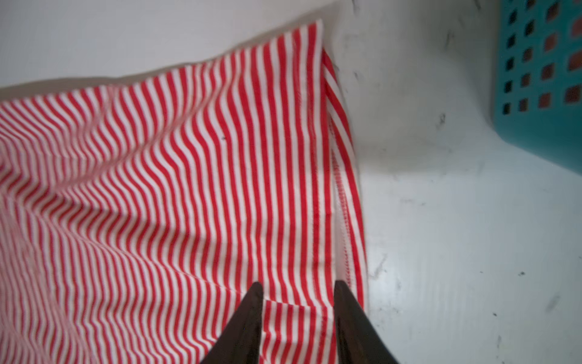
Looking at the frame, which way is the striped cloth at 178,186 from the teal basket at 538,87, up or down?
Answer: down
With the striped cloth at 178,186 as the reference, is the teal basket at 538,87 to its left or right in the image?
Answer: right
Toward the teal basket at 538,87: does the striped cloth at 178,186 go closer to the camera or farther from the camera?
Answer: closer
